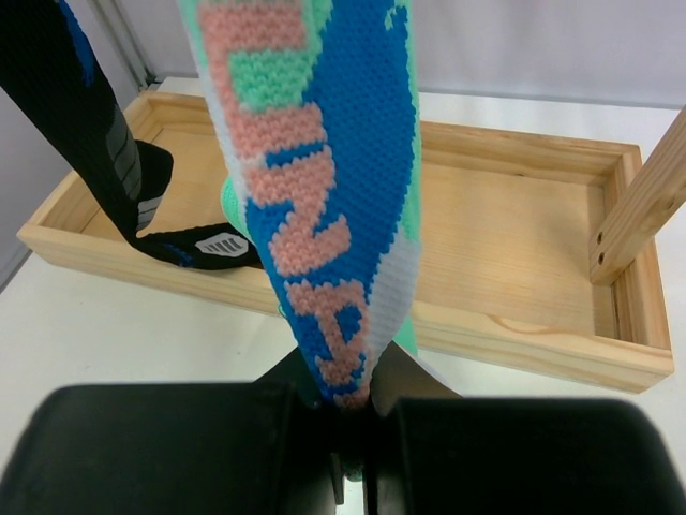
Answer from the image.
Which is closer to where the photo was taken from, pixel (x=161, y=146) or pixel (x=613, y=353)? -> Pixel (x=613, y=353)
Depth estimate for pixel (x=602, y=252), please. -> ~36.2 cm
Find the depth of pixel (x=613, y=98). -> ~54.6 cm
Determine whether pixel (x=125, y=171) is located at a distance greater than 10 cm from the camera. -> Yes
What distance is pixel (x=610, y=285) from the camera at? -> ~37.3 cm
